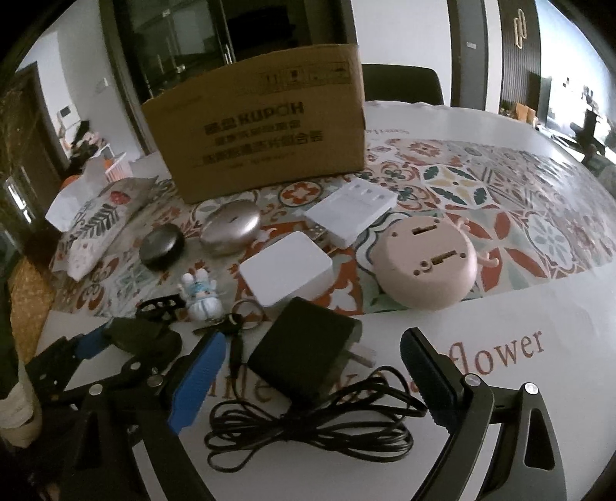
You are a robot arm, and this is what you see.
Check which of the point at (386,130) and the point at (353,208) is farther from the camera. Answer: I'd go with the point at (386,130).
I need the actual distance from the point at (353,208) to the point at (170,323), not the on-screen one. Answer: Around 180 millimetres, point to point.
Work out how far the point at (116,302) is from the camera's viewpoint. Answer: 191 millimetres from the camera.
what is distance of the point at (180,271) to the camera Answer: I'd estimate 202 millimetres.
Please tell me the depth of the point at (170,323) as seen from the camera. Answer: Its depth is about 166 millimetres.
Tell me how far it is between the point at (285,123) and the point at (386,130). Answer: approx 240 millimetres
